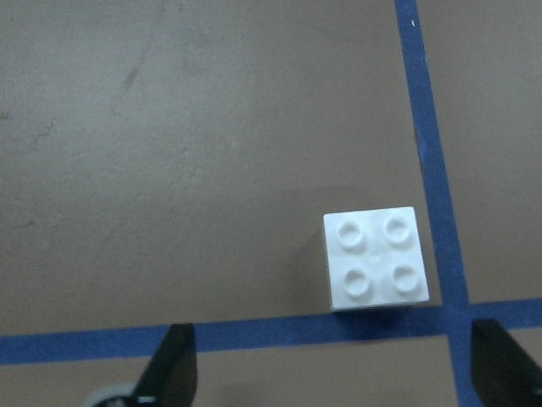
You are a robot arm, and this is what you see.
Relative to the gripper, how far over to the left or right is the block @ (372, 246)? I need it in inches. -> right by 0.6
